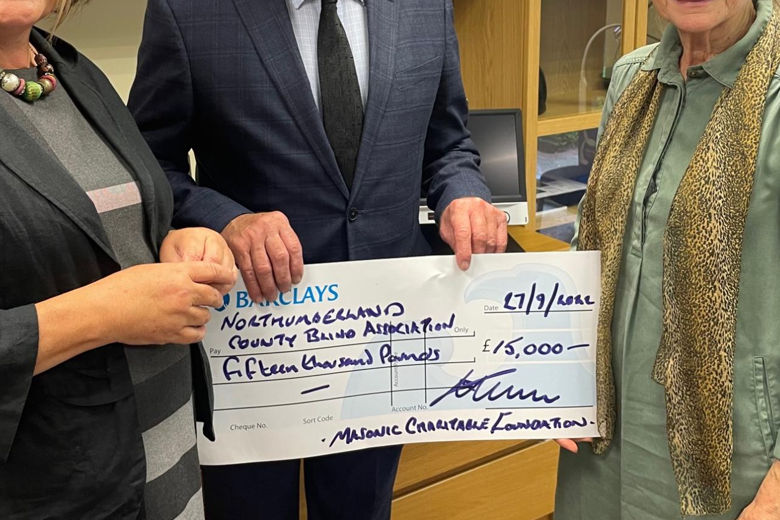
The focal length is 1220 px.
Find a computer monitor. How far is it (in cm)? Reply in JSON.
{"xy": [498, 159], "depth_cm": 268.9}
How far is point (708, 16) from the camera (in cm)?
155.0
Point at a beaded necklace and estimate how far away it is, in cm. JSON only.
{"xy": [14, 79], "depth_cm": 141.8}
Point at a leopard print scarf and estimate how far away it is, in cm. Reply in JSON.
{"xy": [687, 266], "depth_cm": 154.2}
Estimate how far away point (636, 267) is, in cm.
161.3
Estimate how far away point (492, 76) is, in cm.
287.7
